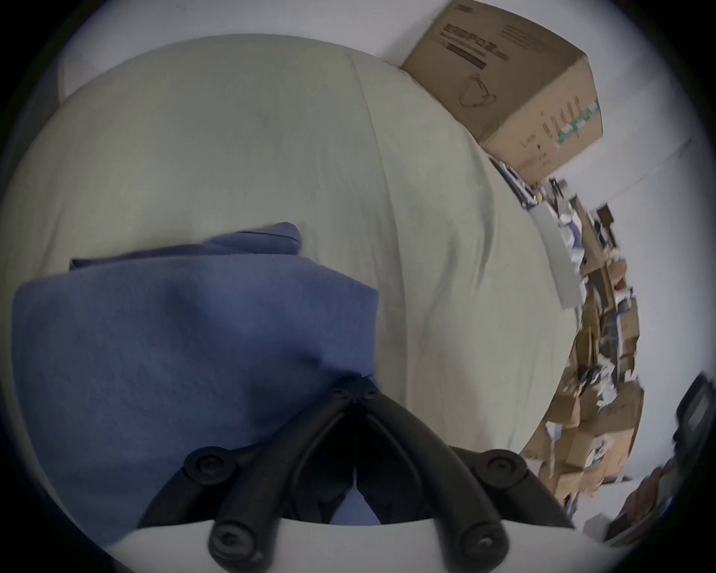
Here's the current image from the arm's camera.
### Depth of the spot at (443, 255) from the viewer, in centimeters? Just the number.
17.0

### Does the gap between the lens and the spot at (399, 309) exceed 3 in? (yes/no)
Yes.

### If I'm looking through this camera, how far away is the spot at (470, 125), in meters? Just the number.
0.440

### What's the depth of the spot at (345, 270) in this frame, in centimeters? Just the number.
12.5

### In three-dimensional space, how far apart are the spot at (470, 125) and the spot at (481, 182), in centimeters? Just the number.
35.0

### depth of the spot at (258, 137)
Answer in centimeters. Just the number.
12.8

